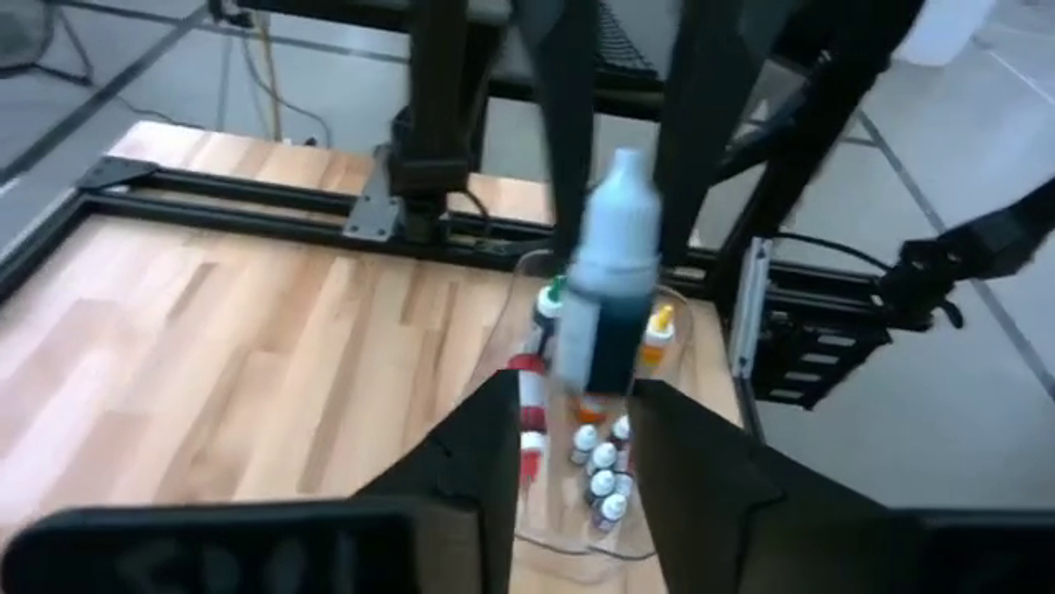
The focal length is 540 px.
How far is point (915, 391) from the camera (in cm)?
173.8
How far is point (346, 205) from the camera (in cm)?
65.0
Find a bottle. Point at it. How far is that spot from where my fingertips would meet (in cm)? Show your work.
Where the fingertips would meet: at (581, 395), depth: about 11.0 cm
Bottle: at (614, 269), depth: about 9.4 cm
Forward = object depth - fingertip depth = 9.4 - 11.0 = -1.6 cm
Right of the fingertips: about 0.4 cm
Down from the fingertips: about -2.5 cm
Total distance = sqrt(forward^2 + right^2 + down^2) = sqrt((-1.6)^2 + 0.4^2 + (-2.5)^2) = 3.0 cm
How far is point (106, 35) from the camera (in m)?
2.366
